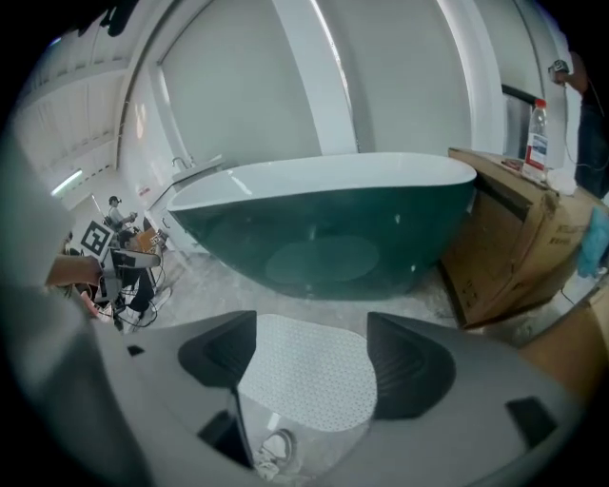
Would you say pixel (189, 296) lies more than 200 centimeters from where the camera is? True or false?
false

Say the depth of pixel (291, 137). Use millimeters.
905

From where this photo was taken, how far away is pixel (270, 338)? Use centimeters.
57.0

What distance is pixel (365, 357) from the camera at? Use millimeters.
422

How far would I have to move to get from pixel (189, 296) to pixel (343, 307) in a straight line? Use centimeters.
119.6

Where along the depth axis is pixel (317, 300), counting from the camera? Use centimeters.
67.8

